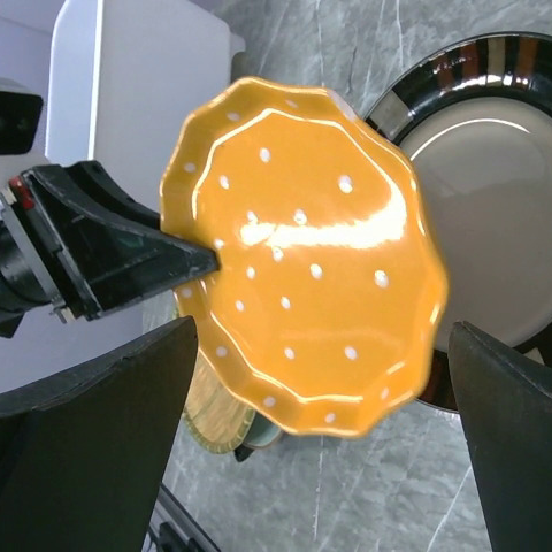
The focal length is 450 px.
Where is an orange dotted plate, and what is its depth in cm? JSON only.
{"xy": [320, 311], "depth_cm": 25.4}
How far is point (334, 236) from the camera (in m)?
0.236
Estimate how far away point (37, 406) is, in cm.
7.7
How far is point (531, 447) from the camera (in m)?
0.085
